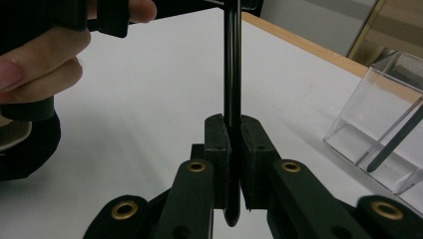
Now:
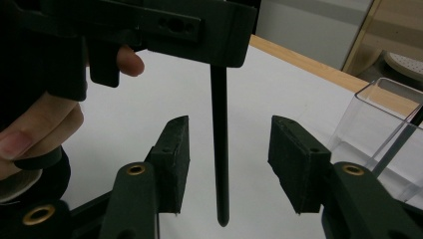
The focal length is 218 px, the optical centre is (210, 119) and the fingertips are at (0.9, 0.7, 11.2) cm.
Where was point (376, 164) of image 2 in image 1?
[382, 148]
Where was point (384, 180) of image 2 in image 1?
[390, 165]
